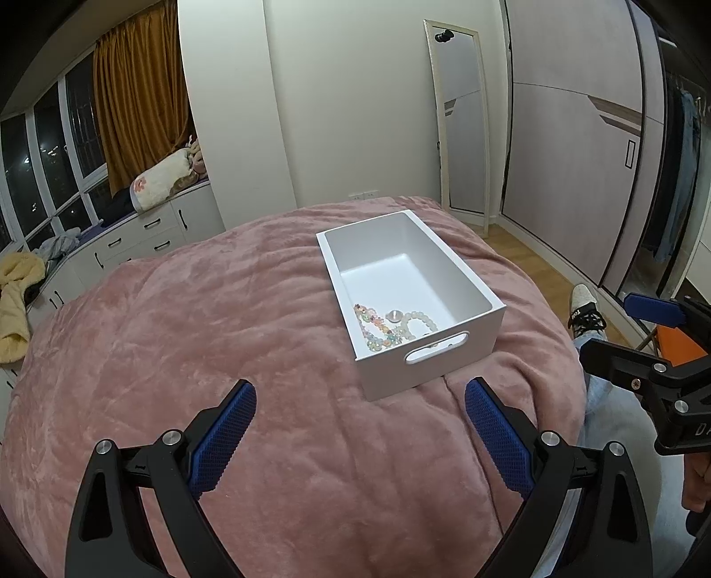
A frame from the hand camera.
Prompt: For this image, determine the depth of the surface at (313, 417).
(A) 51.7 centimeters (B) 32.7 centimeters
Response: B

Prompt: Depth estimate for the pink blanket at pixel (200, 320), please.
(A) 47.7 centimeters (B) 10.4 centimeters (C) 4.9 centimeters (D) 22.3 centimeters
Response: A

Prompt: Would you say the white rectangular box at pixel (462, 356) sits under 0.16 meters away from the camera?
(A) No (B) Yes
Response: A

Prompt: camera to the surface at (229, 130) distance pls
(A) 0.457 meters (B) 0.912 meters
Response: B

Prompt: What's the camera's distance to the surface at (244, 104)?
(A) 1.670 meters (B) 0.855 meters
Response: B

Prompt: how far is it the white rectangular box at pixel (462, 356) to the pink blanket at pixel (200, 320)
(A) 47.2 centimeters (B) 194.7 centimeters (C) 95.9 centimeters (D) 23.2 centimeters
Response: A

